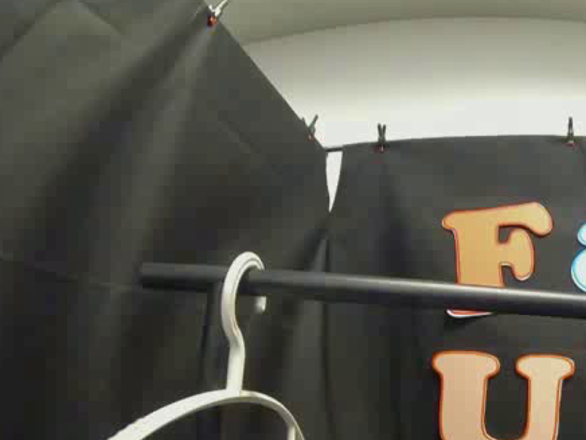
Taking 5 inches as the threshold, is the dark clothes rail @ [530, 298] beyond it from the camera? True or false?
True
Which one is farther, camera-wise: point [481, 89] or point [344, 195]?
Point [481, 89]
How far off is point [151, 225] from whoever took this picture in inches? A rough figure will do.
28 inches
What's the distance from my viewpoint to point [483, 140] in inches? A rough figure will do.
48 inches
Along the camera's depth axis, how much farther is point [458, 145] than point [465, 436] in inches? A rough figure will do.
17 inches
Depth of point [449, 384] from the viewer in inches? A rough figure will do.
34 inches
